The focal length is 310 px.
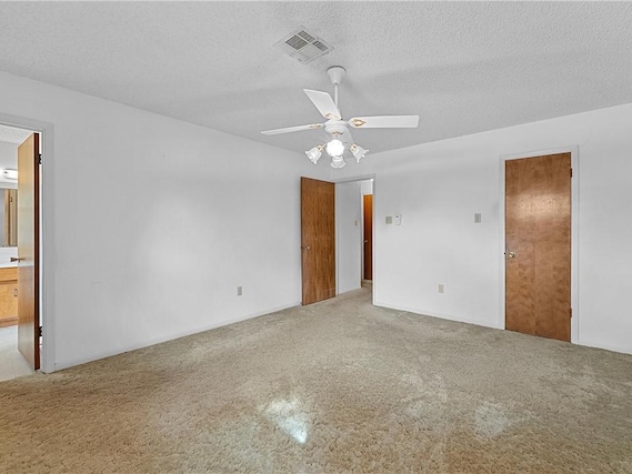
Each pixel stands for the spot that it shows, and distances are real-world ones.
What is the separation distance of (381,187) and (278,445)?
380 centimetres

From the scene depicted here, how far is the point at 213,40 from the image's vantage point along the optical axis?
1997 mm

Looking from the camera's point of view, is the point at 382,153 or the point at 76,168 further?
the point at 382,153

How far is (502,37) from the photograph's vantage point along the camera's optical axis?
1.91 metres

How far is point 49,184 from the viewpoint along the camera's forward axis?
2672 millimetres

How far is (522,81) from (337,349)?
288 centimetres

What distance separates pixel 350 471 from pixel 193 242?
9.28ft

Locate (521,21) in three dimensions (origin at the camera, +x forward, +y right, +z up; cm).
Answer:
(177, 119, 125)

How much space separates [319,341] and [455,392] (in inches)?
57.5

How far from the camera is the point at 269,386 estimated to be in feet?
7.84

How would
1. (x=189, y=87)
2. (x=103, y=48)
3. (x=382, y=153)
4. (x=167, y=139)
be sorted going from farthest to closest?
(x=382, y=153) → (x=167, y=139) → (x=189, y=87) → (x=103, y=48)

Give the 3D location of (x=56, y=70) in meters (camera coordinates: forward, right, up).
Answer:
(2.41, -1.97, 1.26)

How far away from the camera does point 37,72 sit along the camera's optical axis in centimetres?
245

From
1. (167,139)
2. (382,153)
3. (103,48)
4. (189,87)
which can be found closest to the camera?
(103,48)

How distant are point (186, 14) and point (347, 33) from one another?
36.6 inches

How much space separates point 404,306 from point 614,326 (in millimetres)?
2254

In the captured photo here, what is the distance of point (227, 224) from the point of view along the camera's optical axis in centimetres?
395

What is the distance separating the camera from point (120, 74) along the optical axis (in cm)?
247

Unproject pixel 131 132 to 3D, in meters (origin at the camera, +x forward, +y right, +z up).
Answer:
(3.11, -1.81, 1.03)

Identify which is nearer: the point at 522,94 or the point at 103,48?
the point at 103,48

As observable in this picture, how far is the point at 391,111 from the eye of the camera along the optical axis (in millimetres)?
3124

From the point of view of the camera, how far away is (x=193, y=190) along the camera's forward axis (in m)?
3.60

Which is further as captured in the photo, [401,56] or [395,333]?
[395,333]
